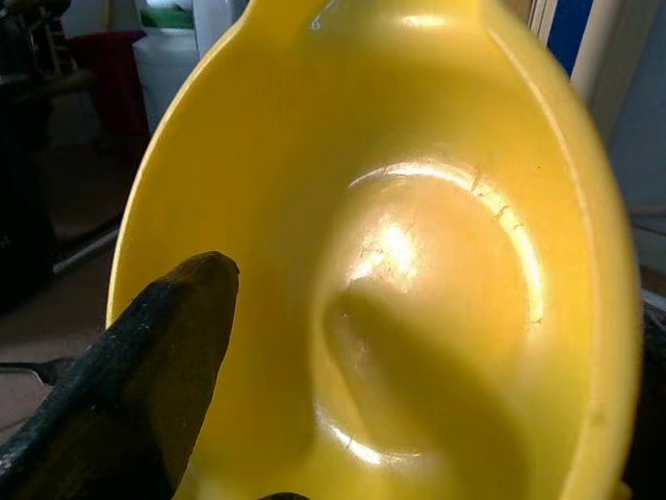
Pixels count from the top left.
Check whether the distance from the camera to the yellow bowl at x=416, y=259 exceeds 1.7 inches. Yep
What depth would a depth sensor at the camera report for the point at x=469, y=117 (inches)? 3.5 inches
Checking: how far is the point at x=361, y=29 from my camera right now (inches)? 3.6 inches
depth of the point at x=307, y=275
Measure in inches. 5.0 inches
